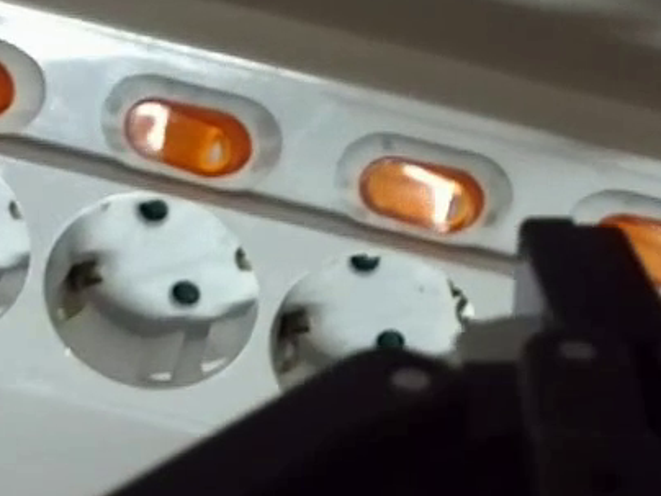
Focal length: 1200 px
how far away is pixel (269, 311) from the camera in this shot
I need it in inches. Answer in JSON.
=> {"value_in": 8.8}
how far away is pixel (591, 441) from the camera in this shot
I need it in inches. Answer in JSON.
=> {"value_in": 4.2}
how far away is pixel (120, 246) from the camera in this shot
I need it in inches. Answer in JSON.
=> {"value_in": 9.3}
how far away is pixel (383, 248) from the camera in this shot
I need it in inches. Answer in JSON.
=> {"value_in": 8.4}
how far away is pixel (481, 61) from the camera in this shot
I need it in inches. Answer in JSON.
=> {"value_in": 9.3}
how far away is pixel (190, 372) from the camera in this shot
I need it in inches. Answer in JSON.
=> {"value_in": 9.2}
